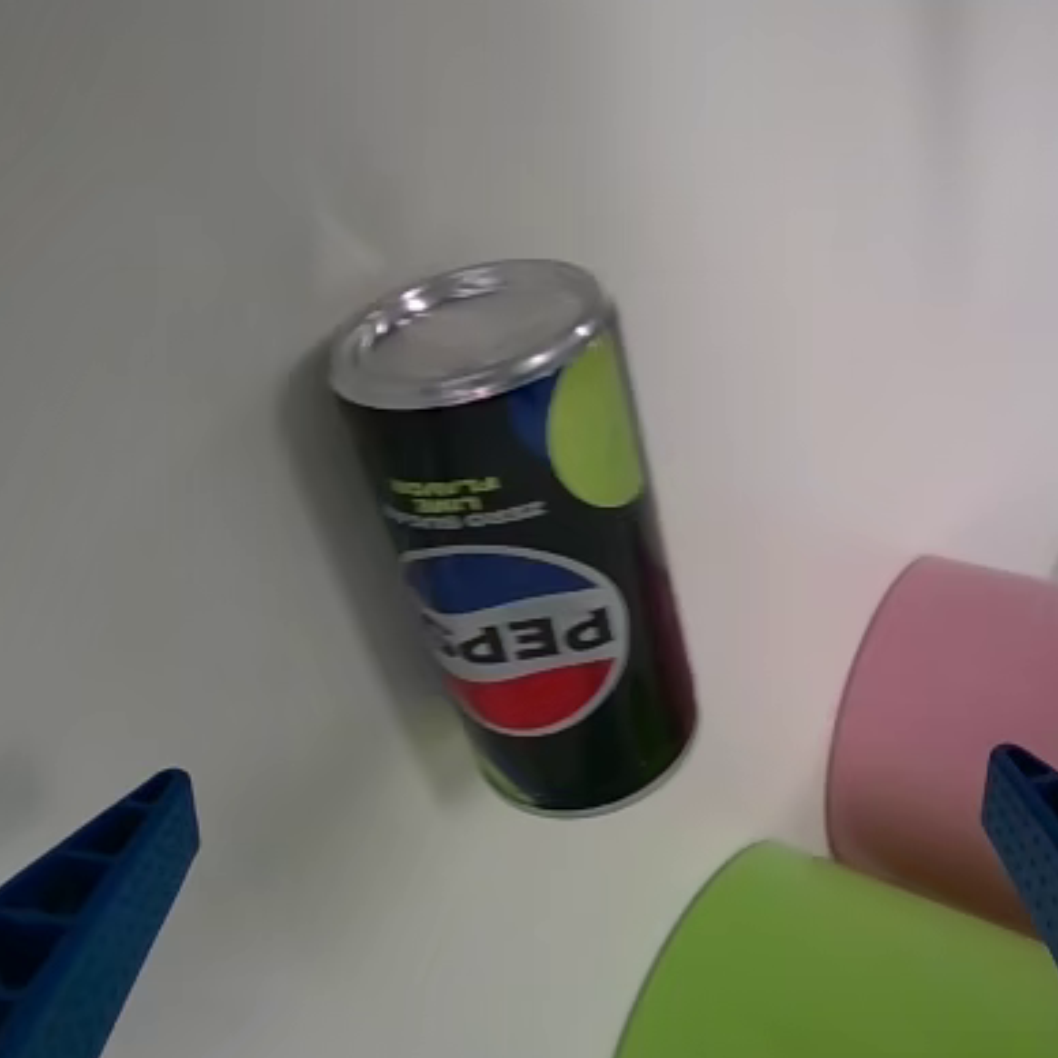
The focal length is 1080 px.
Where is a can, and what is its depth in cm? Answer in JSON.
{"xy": [516, 535], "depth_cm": 18.4}
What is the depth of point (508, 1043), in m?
0.293
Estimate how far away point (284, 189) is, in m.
0.186
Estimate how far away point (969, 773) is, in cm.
41.0
